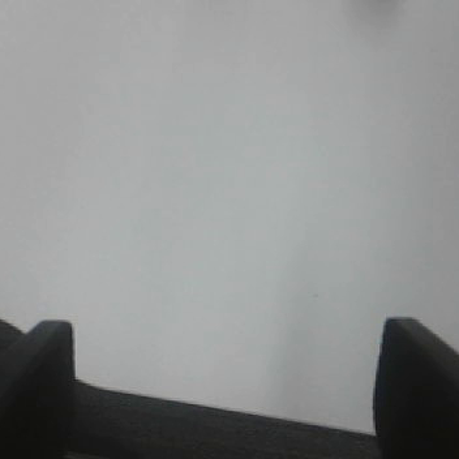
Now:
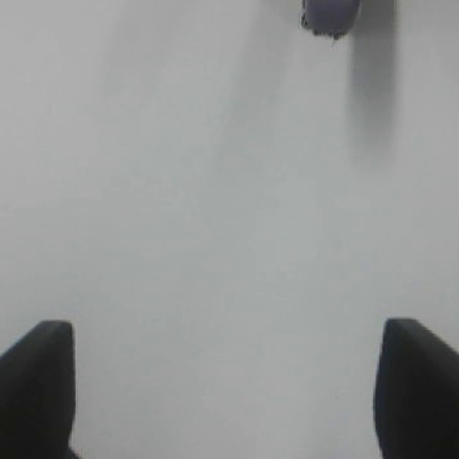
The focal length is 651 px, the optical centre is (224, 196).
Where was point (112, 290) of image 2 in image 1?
[71, 175]
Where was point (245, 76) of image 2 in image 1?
out of view
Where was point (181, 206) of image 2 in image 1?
[145, 71]
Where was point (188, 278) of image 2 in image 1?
[155, 161]
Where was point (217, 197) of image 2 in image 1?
[186, 58]
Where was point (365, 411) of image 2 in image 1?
[343, 307]
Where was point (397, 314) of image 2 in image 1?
[385, 201]
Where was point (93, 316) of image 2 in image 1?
[51, 206]
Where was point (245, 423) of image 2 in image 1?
[218, 320]
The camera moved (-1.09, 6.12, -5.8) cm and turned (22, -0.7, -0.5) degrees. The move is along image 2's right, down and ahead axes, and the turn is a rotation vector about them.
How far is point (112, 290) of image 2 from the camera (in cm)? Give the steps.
Match in image 1: (71, 175)
Lens distortion: small
Without the rotation = (71, 175) rotated by (-22, 0.7, 0.5) degrees = (69, 433)
Shift in y = 433 - 290 = 143 px
Pixels from centre = 433 - 196 = 237 px
Depth = (focal length * move down - pixels from centre * move ahead) / shift = (651 * 6.12 - 237 * (-5.8)) / 143 = (3984.12 - (-1374.6)) / 143 = 5358.72 / 143 = 37.5 cm
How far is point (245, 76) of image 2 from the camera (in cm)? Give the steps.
Match in image 1: out of view, so can't triangulate
Estimated depth ~ 46.2 cm
